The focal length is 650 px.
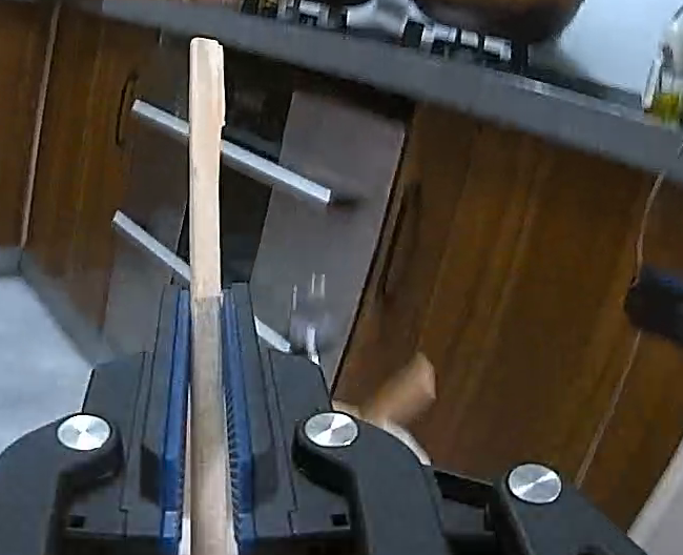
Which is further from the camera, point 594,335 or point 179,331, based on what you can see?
point 594,335

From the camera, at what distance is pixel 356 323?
820mm

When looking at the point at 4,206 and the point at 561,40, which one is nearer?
the point at 561,40

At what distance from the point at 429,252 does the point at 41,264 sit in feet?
3.665

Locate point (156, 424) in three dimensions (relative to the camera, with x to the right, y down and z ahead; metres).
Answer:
(-0.025, 0.021, 0.086)

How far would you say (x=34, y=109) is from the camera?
1.416 meters

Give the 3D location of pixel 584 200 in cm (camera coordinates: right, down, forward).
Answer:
(24.1, -6.5, 60.4)

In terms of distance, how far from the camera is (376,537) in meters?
0.070

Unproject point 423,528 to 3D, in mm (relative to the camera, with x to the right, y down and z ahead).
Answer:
(11, 30, 72)

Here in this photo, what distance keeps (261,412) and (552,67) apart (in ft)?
3.984

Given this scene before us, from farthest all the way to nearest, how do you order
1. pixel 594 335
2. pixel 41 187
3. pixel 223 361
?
pixel 41 187 > pixel 594 335 > pixel 223 361

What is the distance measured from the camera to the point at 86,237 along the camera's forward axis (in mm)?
1301

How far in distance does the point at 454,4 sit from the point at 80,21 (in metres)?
0.857

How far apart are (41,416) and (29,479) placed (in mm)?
1227

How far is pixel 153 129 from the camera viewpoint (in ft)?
3.584

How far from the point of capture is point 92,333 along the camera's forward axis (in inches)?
51.74

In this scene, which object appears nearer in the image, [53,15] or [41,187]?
[53,15]

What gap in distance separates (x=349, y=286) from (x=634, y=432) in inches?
15.65

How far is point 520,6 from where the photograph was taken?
85.9 centimetres

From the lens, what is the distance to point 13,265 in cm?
155.7

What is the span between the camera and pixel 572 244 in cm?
61.9

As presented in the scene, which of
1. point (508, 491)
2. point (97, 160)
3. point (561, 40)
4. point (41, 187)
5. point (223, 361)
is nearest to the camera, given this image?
point (508, 491)

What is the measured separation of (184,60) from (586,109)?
703 millimetres
